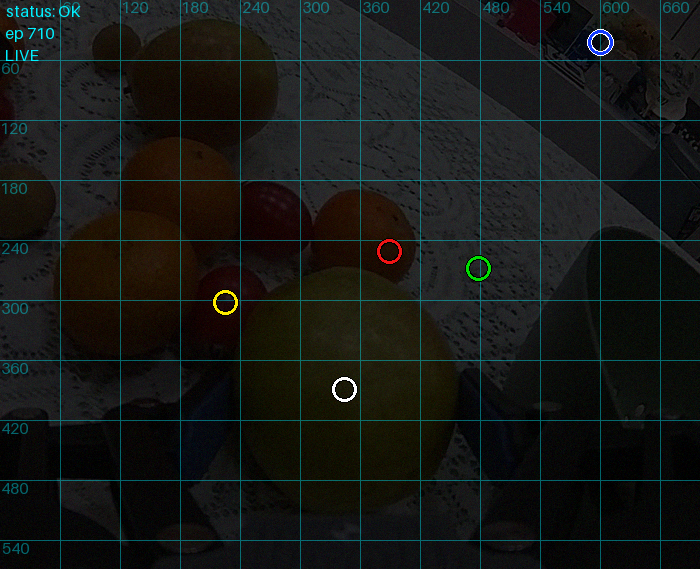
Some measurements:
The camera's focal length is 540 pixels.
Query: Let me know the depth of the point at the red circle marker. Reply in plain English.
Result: The z-distance from the camera to the point at the red circle marker is 8.4 in.
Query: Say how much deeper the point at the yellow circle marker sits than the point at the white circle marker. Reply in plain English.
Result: Along the viewing axis, the point at the yellow circle marker lies beyond the point at the white circle marker by 1.9 in.
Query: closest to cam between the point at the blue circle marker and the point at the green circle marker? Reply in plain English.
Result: Of the point at the green circle marker and the point at the blue circle marker, the one nearer the lens is the point at the green circle marker.
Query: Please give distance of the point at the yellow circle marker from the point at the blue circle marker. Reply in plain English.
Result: The point at the yellow circle marker and the point at the blue circle marker are 69.2 in apart.
